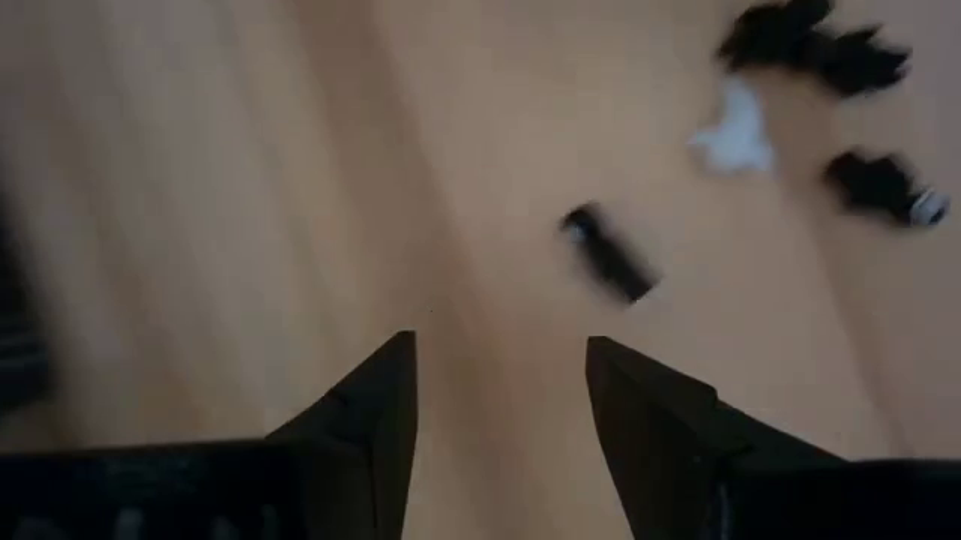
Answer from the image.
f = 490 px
[INFO] gripper advance to level with the white ghost: 6.7 centimetres
[INFO] lateral gap from the gripper to the white ghost: 7.2 centimetres to the right
[INFO] Up or down in image to aim the jaws at the white ghost: Up
